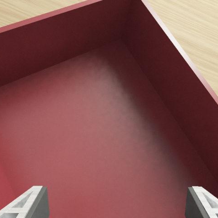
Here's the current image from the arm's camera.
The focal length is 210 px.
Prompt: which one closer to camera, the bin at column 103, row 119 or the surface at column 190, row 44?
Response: The bin at column 103, row 119

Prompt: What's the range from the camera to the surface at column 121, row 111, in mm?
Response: Approx. 253 mm

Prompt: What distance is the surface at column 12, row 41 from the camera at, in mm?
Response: Approx. 195 mm

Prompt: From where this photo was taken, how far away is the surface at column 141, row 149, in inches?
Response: Approx. 9.4 in

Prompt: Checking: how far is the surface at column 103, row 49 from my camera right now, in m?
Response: Approx. 0.279 m

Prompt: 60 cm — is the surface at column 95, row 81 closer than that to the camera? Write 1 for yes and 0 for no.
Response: 1

